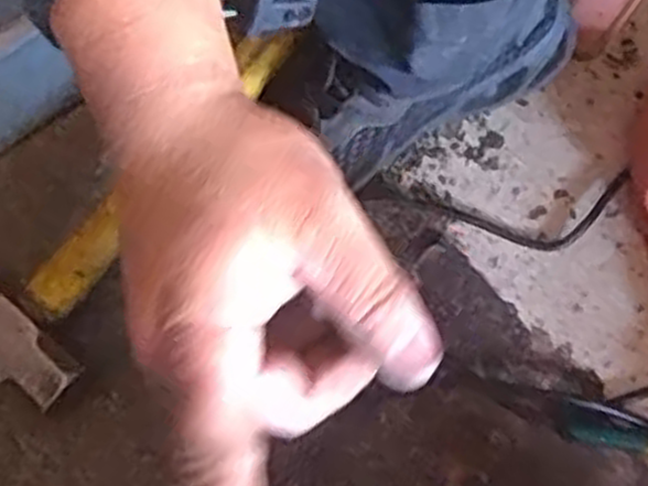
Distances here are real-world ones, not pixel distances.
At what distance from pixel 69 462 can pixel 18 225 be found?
0.156 meters

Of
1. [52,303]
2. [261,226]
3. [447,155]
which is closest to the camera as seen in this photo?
[261,226]

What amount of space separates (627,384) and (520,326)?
7.1 centimetres

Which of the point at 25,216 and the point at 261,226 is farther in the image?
the point at 25,216

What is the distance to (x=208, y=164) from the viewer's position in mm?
270

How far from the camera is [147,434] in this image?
0.535 metres

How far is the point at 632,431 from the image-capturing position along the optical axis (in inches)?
19.90

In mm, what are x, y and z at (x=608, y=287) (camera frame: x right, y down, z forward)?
(180, 27, 547)

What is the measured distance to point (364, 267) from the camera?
269 millimetres

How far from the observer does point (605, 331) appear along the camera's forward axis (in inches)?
21.18

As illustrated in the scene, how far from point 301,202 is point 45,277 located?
30.5cm

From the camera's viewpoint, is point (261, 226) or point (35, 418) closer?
point (261, 226)

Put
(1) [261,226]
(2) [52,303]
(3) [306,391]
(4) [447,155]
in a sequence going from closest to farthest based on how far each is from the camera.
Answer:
1. (1) [261,226]
2. (3) [306,391]
3. (2) [52,303]
4. (4) [447,155]

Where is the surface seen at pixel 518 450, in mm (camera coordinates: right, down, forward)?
(113, 120, 513)

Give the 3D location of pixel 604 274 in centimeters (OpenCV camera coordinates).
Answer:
(17.8, 2.0, 54.9)

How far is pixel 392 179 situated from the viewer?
576mm

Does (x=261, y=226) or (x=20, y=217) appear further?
(x=20, y=217)

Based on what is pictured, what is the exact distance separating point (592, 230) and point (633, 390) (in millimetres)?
102

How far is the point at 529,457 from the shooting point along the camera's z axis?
0.510 m

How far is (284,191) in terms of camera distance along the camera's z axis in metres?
0.268

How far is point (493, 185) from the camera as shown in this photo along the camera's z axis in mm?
573

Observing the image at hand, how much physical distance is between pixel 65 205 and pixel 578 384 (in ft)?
1.134

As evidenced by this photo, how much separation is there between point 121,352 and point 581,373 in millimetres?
284
